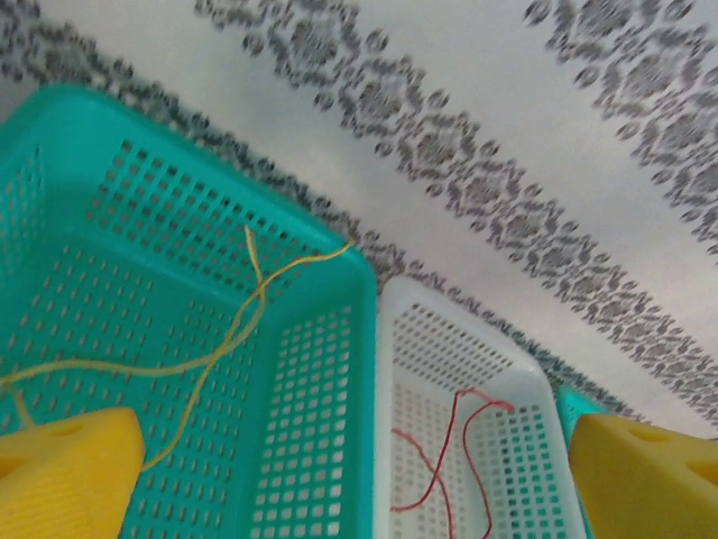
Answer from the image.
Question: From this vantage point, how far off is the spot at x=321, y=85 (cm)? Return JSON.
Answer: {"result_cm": 31.0}

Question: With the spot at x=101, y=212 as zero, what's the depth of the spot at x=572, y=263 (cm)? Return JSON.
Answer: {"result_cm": 11.1}

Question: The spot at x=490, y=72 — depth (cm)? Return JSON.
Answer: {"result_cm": 29.6}

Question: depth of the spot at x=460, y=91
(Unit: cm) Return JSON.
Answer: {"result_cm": 30.7}

